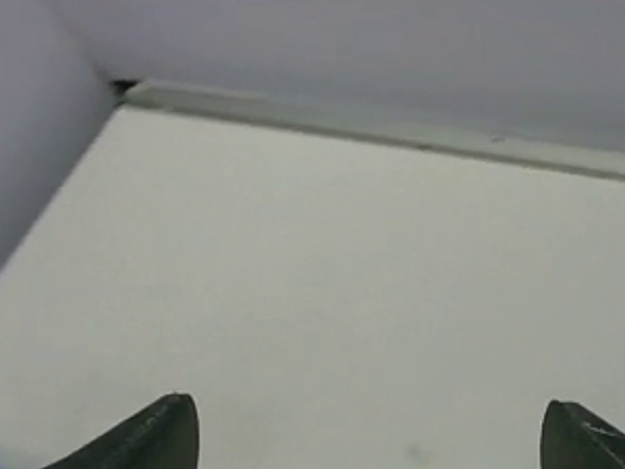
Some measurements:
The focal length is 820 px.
**Report the depth value at the spot at pixel (x=19, y=308). Give it in m. Number only.**
0.788

**Need depth of the spot at pixel (x=241, y=38) from the camera. Give it in m. Number only.**
0.795

**I want the depth gap: how far behind the spot at pixel (x=530, y=318) is the spot at pixel (x=198, y=341)? Give it in m. Number only.**
0.102

**Is the spot at pixel (x=619, y=324) nearer to the camera than the spot at pixel (x=329, y=266), or the other way round?**
spot at pixel (x=619, y=324)

